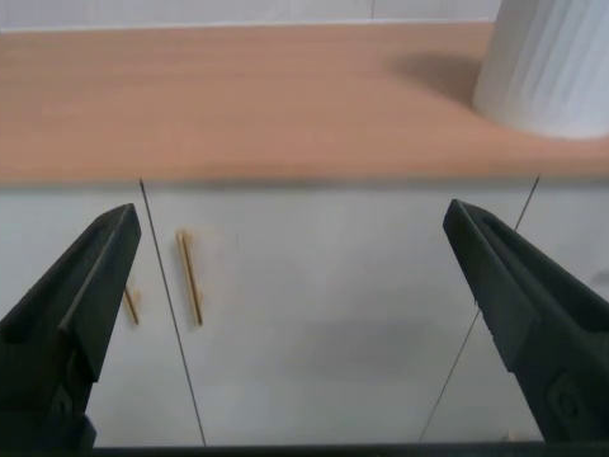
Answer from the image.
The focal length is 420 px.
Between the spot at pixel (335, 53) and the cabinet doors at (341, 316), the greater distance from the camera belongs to the spot at pixel (335, 53).
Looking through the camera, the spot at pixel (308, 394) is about 69 cm away.
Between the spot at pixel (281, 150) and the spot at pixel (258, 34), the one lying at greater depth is the spot at pixel (258, 34).
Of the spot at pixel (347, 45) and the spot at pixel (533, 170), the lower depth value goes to the spot at pixel (533, 170).
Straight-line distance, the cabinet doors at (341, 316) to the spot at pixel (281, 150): 26 cm.
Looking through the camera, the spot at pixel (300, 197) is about 42 cm away.
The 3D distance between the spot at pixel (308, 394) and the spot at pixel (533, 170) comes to 48 cm.
